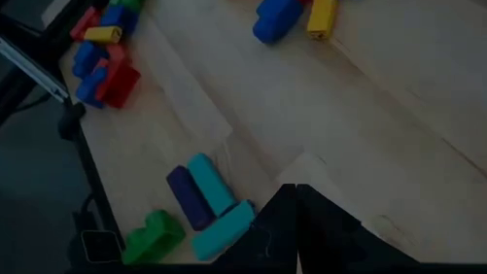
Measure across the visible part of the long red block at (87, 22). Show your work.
Physical size ≈ 6.4 cm
Edges: (74, 40), (98, 10)
Size in pixels = sqrt((98 - 74)^2 + (40 - 10)^2) = 38 px
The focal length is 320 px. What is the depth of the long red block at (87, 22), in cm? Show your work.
Depth = focal length * physical size / size in pixels = 320 * 6.4 / 38 = 53.9 cm
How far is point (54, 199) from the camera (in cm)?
184.5
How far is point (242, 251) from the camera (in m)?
0.061
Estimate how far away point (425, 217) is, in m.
0.249
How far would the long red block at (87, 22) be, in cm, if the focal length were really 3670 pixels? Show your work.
Depth = focal length * physical size / size in pixels = 3670 * 6.4 / 38 = 618.1 cm
